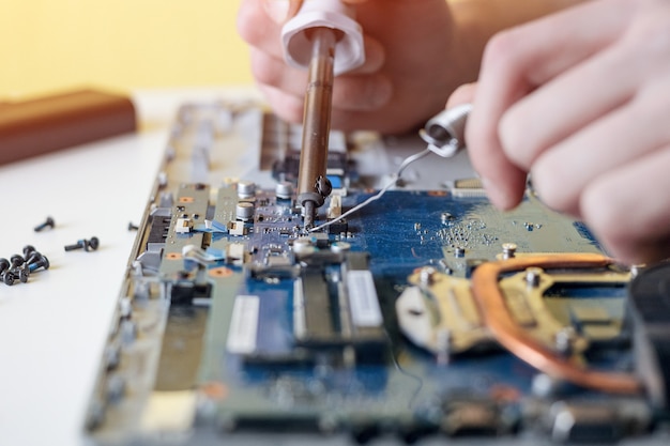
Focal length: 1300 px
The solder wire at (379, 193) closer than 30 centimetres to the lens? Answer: nope
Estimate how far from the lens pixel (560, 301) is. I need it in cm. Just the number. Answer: 39.1
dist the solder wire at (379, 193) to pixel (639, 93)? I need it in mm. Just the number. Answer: 140
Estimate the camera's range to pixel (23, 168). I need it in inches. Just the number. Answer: 21.4
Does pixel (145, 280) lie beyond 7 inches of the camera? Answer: yep
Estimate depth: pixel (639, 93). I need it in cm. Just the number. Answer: 36.2
